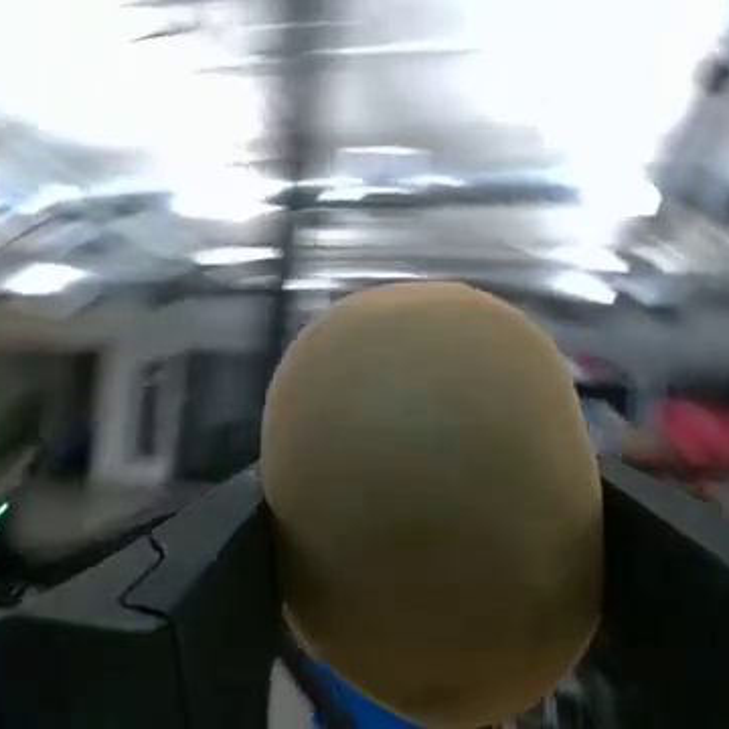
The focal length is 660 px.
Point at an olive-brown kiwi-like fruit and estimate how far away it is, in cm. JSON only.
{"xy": [436, 487], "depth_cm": 7.6}
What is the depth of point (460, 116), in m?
3.212
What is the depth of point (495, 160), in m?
3.497
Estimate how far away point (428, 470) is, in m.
0.077
